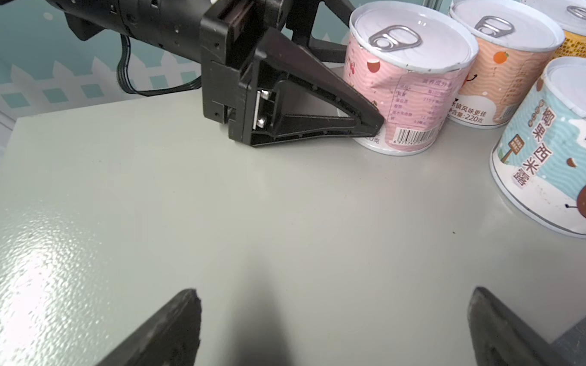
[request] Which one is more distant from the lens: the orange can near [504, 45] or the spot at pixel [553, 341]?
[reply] the orange can near [504, 45]
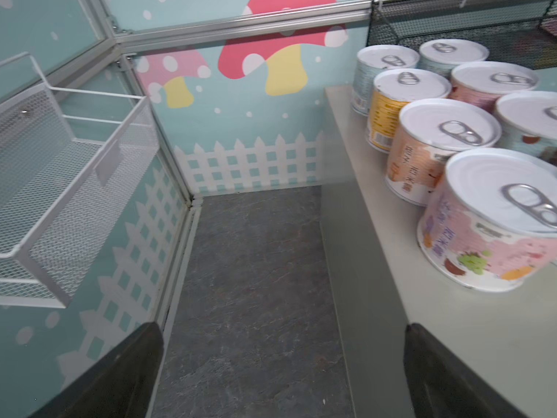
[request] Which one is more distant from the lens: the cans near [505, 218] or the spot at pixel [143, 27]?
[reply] the spot at pixel [143, 27]
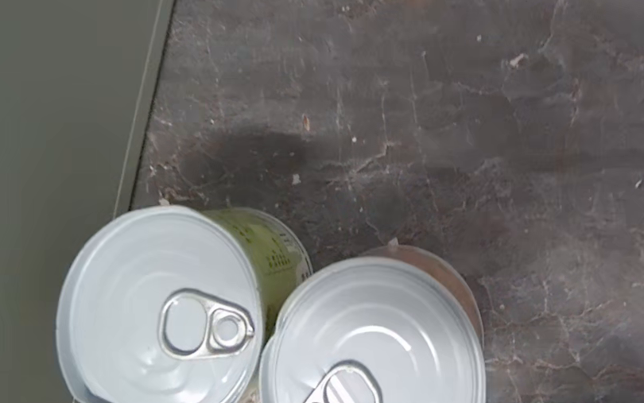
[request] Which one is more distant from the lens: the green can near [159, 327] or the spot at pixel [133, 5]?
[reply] the spot at pixel [133, 5]
